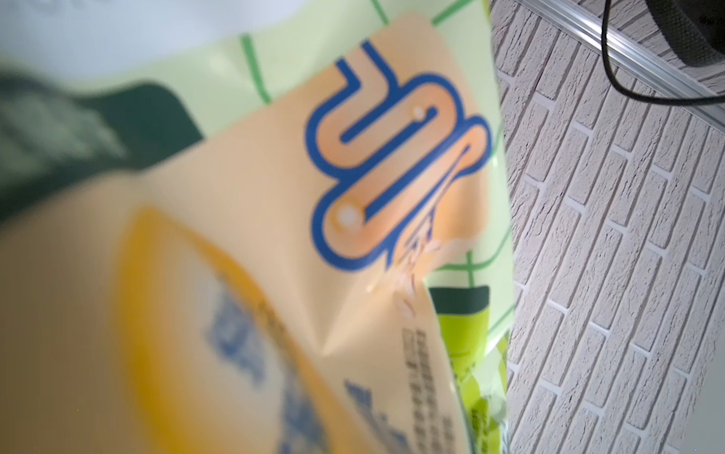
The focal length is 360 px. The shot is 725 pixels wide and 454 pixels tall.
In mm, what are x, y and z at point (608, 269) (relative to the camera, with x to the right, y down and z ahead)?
(457, 72, 642)

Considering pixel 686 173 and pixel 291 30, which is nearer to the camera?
pixel 291 30

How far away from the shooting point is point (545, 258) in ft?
2.111

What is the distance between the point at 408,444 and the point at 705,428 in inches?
34.23

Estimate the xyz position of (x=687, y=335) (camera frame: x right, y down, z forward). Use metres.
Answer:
(0.603, 0.187, 0.640)

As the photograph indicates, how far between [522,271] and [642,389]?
0.971 ft

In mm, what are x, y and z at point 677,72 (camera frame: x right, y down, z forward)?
(573, -260, 613)

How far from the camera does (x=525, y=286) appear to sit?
643 millimetres

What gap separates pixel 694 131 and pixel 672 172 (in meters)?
0.090

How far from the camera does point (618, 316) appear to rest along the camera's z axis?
0.640 meters

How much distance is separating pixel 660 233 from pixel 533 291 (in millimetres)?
267

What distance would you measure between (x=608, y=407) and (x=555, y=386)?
0.342 feet

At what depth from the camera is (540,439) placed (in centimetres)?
63.4

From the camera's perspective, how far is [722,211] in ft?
2.121

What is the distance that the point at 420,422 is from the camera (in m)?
0.074

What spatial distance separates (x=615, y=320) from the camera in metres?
0.640

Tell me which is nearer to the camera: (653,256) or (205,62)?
(205,62)

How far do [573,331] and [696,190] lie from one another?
0.349 m

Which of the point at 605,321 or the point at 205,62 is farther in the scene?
the point at 605,321

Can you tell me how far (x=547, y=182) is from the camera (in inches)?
25.47

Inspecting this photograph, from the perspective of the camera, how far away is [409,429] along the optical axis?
7.3cm
